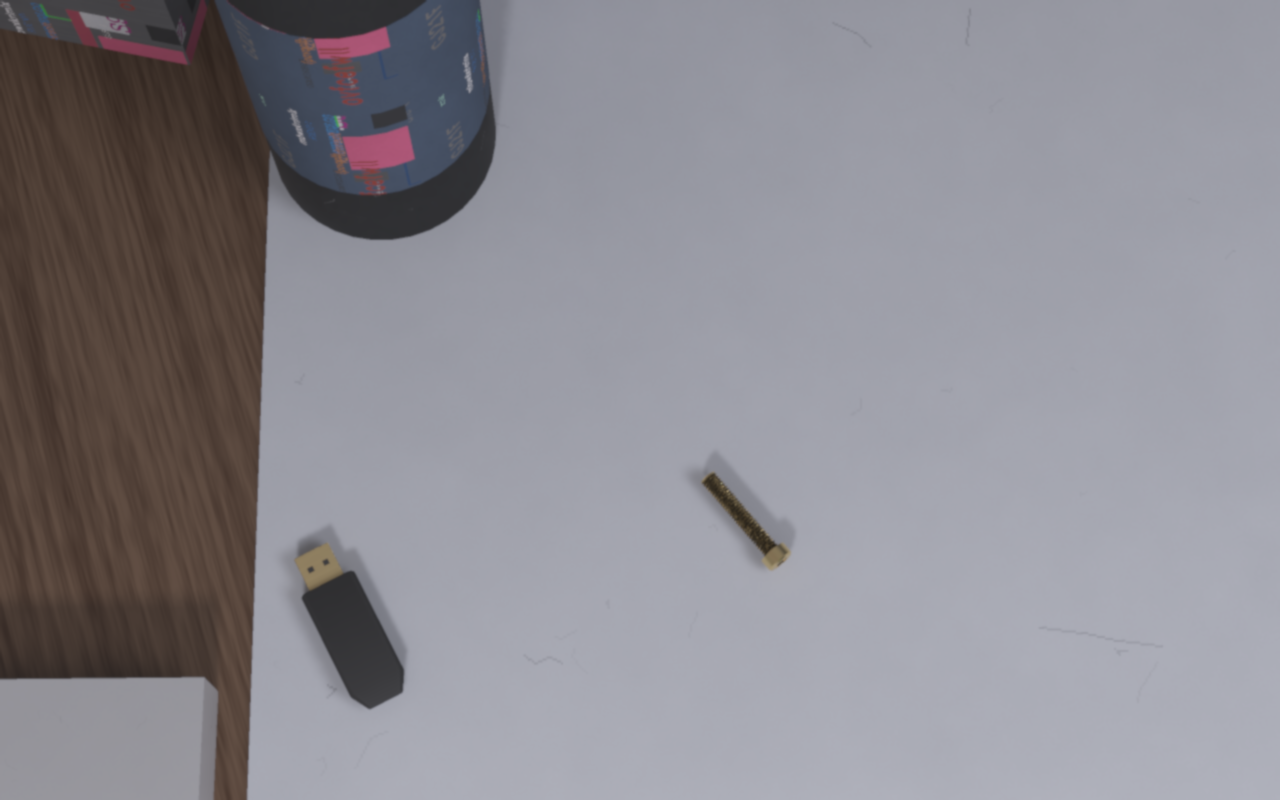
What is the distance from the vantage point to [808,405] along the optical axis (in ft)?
2.430

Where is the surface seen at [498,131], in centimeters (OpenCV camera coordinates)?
(-4.8, -9.1, 76.9)

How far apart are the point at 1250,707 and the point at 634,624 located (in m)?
0.196

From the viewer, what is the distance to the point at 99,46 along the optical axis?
776 mm

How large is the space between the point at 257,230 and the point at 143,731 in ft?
0.577

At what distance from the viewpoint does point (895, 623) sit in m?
0.719

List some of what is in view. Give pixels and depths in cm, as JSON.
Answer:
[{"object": "USB stick", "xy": [350, 629], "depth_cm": 70.9}]

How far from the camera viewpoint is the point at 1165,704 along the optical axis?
0.712m

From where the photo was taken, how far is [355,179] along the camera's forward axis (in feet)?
2.319

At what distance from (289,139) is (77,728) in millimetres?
190

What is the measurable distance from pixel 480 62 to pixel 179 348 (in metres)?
0.144

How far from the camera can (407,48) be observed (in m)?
0.633

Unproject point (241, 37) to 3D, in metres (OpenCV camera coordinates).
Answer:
(-0.112, -0.102, 0.636)

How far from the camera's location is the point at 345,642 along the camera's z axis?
2.323 feet

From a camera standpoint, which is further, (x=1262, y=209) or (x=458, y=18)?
(x=1262, y=209)

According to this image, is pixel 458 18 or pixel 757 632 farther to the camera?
pixel 757 632

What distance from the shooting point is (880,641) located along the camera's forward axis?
71.8 centimetres

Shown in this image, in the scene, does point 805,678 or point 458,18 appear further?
point 805,678
